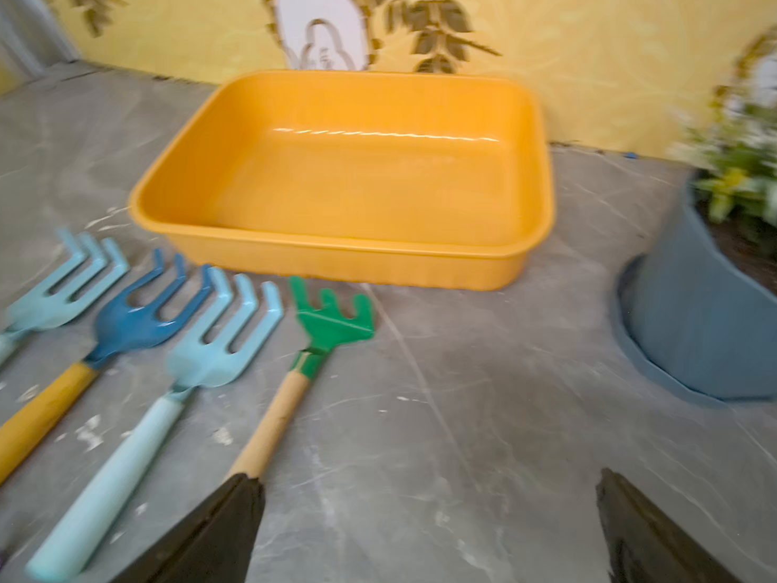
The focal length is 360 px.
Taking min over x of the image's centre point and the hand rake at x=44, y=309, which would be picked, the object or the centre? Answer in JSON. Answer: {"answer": "the object"}
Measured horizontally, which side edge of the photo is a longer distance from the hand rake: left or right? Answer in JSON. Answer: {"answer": "right"}
